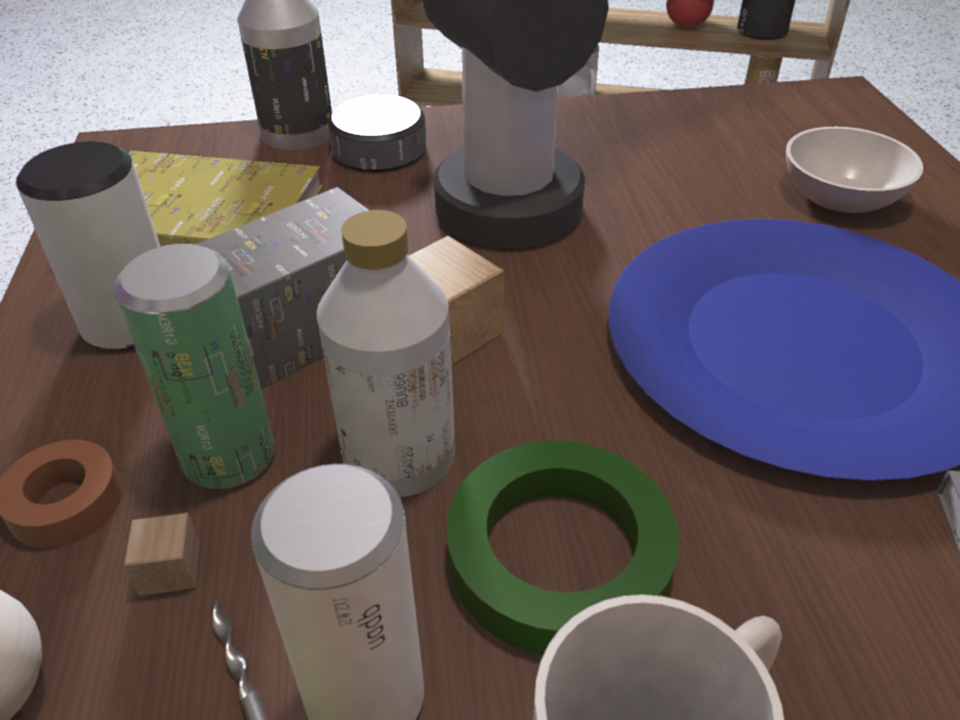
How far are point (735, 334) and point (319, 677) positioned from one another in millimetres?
361

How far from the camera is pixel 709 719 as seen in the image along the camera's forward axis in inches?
12.55

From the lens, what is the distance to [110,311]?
20.99 inches

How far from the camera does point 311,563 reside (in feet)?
0.907

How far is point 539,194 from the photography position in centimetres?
63.4

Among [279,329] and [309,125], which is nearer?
[279,329]

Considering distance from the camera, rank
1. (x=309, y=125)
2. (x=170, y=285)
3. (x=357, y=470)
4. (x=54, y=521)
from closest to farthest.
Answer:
(x=357, y=470), (x=170, y=285), (x=54, y=521), (x=309, y=125)

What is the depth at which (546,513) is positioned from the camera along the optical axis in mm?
456

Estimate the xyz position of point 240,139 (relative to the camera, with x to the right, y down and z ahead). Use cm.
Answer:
(-22.2, -20.4, 77.8)

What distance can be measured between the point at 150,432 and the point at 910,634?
0.425 metres

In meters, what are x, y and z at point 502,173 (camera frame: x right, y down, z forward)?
(0.017, -0.138, 0.621)

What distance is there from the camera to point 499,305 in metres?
0.548

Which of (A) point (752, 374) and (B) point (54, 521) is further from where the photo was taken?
(A) point (752, 374)

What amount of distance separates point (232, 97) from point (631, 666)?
7.352ft

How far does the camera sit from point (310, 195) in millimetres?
693

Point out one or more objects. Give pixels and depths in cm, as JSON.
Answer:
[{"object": "bowl", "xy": [851, 168], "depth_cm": 70.8}]

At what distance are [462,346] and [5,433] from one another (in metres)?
0.282

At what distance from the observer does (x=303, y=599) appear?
0.280 metres
